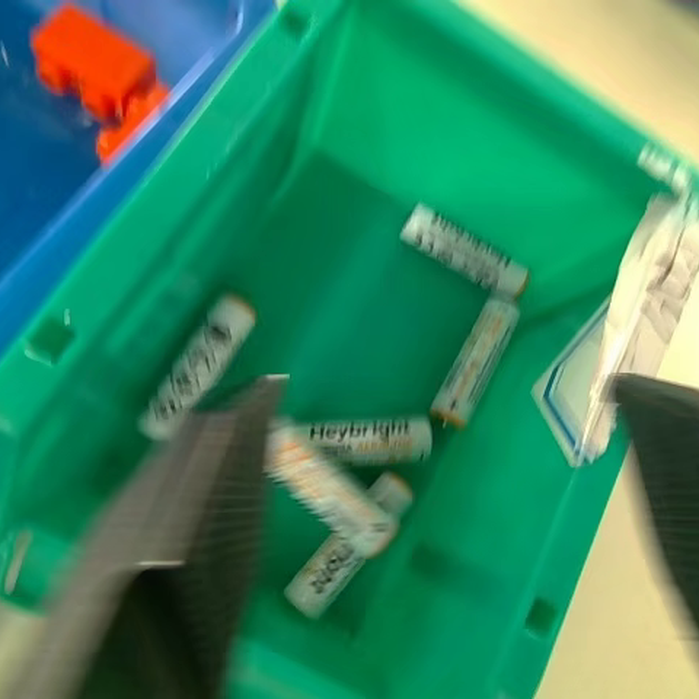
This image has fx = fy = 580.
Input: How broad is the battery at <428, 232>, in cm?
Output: Roughly 1.5 centimeters
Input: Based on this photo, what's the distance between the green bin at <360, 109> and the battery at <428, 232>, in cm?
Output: Roughly 5.5 centimeters
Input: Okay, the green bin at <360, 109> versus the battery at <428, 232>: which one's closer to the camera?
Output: The green bin
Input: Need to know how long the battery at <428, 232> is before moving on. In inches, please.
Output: Roughly 2.2 inches
